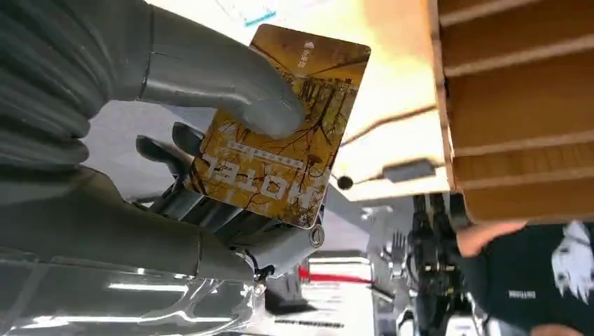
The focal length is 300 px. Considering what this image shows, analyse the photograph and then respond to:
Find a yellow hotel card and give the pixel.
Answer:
(284, 152)

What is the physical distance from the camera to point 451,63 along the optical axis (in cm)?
14.7

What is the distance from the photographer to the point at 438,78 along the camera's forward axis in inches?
5.88

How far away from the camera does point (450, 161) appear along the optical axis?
0.608 ft
